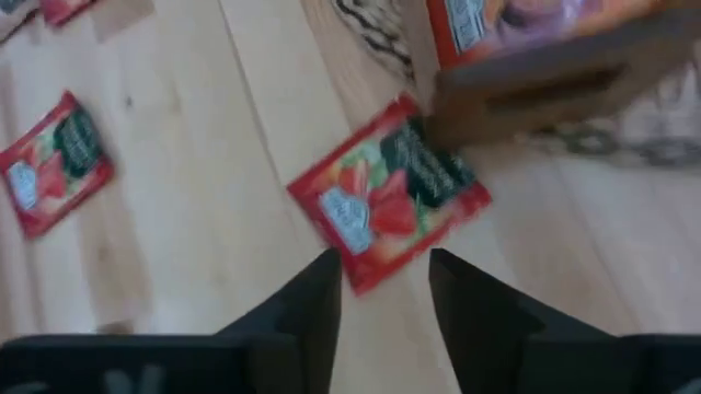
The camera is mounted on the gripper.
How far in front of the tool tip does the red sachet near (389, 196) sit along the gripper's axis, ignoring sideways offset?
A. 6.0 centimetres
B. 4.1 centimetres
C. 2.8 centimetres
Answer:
A
